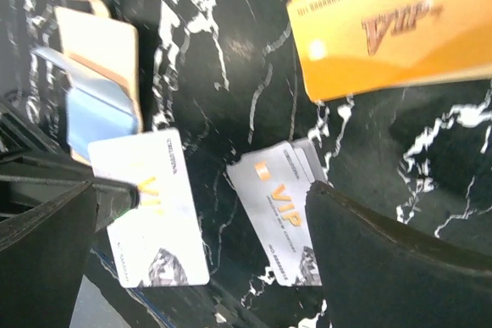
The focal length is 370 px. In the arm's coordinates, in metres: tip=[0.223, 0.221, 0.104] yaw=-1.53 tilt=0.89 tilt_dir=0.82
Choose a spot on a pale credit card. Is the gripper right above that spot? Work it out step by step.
Pale credit card: at (156, 236)
Spot straight below the gripper: (305, 136)
Gap right in the image ≈ -0.045 m
Gap up in the image ≈ -0.046 m
Image right, in the arm's axes = (cos(yaw), sin(yaw)) = (cos(-1.53), sin(-1.53)) = (0.041, -0.999)
Image up, in the arm's axes = (-sin(yaw), cos(yaw)) = (0.999, 0.041)
Move = gap right * image right + gap up * image up = -0.045 * (0.041, -0.999) + (-0.046) * (0.999, 0.041) = (-0.048, 0.043) m
Goal = tip + move = (0.223, 0.221) + (-0.048, 0.043) = (0.175, 0.264) m
Distance to move = sqrt((-0.048)^2 + 0.043^2) = 0.064 m
Lined up (within 0.02 m)? 0.064 >= 0.02, so no
